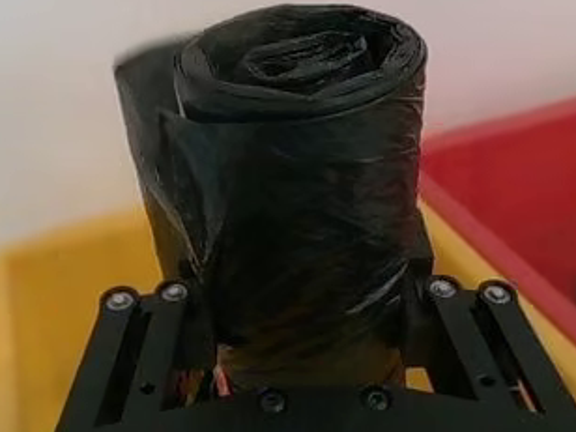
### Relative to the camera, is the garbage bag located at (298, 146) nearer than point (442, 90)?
Yes

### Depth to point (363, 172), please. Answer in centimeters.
12.9

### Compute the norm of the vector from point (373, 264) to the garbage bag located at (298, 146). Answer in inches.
1.3

